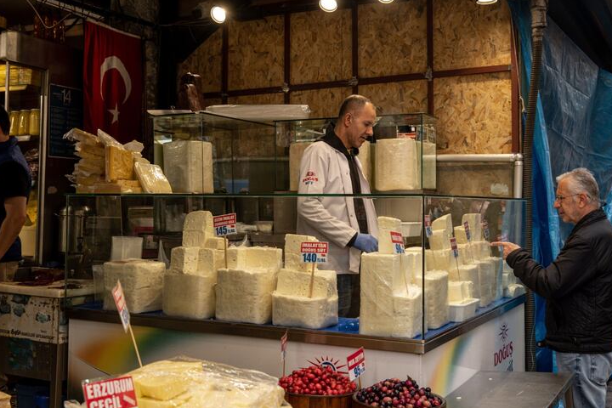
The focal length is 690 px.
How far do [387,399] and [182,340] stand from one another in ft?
4.48

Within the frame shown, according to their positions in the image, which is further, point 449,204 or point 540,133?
point 540,133

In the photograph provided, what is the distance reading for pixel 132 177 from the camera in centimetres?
419

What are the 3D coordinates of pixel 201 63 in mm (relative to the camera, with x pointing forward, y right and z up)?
(7539, -1136, 1536)

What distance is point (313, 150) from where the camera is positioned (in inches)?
169

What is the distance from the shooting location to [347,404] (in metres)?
2.62

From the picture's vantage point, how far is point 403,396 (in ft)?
8.30

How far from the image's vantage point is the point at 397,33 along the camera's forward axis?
257 inches

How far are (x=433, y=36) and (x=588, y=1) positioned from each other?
138cm

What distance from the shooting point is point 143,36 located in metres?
7.51

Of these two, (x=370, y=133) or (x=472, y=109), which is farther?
(x=472, y=109)

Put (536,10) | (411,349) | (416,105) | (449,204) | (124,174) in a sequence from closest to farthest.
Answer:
(411,349) < (449,204) < (124,174) < (536,10) < (416,105)

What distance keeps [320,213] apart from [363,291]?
0.50m

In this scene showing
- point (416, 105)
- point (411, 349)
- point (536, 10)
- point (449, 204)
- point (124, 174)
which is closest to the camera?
point (411, 349)

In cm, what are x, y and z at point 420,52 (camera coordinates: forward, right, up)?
(642, 107, 142)

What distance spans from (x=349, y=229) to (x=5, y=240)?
2.44m

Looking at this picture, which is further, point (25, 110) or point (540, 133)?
point (25, 110)

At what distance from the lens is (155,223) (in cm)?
375

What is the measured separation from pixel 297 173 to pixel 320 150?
48.9 inches

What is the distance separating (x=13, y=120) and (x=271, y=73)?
2577mm

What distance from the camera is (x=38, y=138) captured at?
21.5ft

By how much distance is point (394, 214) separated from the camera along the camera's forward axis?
3.06 metres

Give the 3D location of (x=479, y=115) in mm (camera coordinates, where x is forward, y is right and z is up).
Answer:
(6107, 1550, 792)
